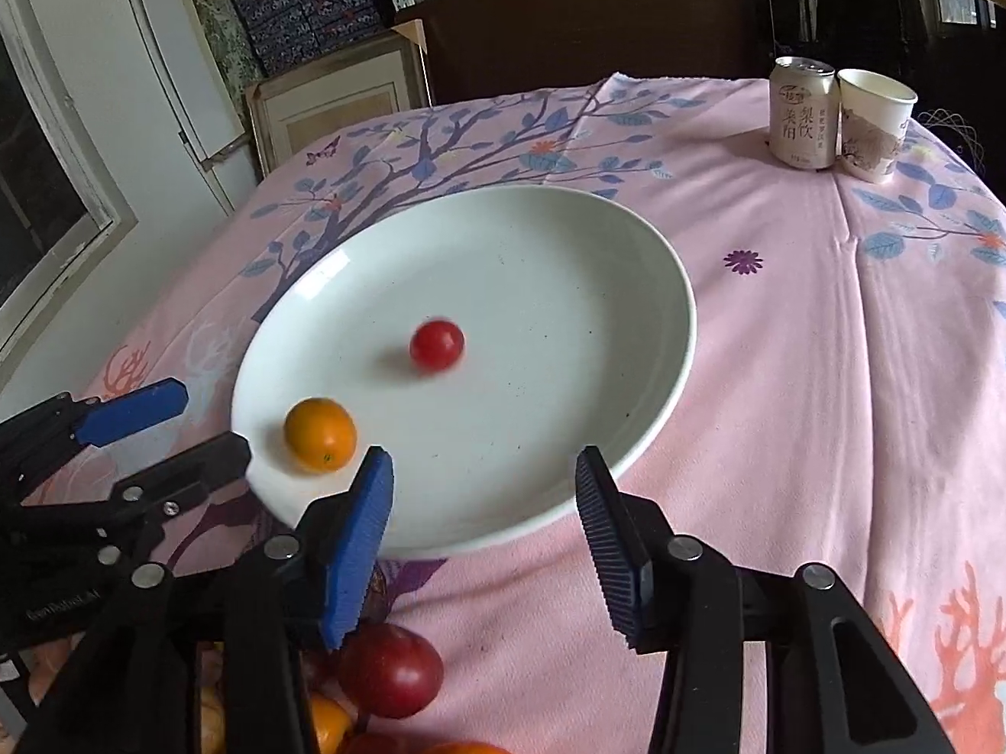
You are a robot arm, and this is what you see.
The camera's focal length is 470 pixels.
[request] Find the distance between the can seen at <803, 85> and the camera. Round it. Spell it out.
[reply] twenty-seven centimetres
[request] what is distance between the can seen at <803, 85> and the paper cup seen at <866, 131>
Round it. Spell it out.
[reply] six centimetres
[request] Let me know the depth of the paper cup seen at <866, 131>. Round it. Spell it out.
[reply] twenty-six centimetres
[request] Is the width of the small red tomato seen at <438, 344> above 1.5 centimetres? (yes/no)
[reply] yes
